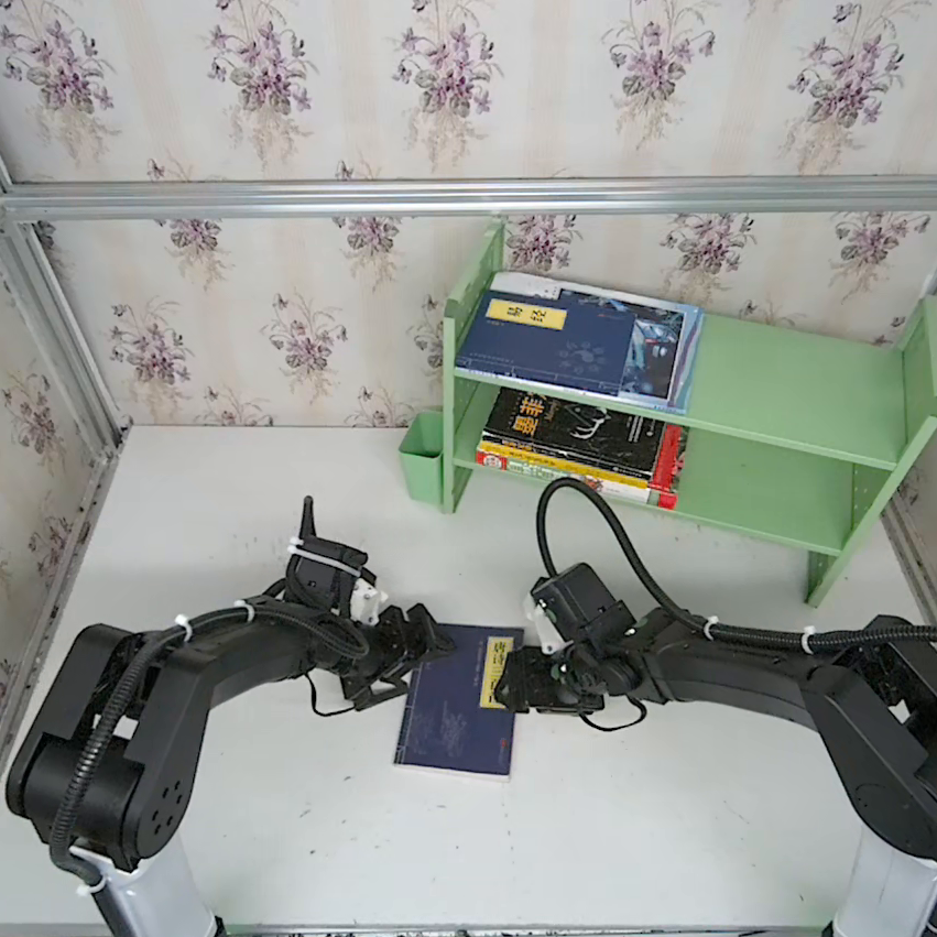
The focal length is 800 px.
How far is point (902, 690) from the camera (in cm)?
55.2
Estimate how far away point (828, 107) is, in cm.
94.7
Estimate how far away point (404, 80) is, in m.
0.937
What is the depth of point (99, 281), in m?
1.126
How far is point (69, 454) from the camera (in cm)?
116.5
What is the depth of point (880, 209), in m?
1.038
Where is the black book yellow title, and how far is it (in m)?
(549, 424), 0.997 m
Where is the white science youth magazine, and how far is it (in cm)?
(661, 350), 93.8 cm
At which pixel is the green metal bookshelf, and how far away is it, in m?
(775, 433), 0.852 m
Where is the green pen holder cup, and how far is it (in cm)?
(421, 458), 107.7 cm
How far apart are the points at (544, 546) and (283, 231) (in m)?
0.560
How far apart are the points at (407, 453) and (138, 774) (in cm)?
65.4
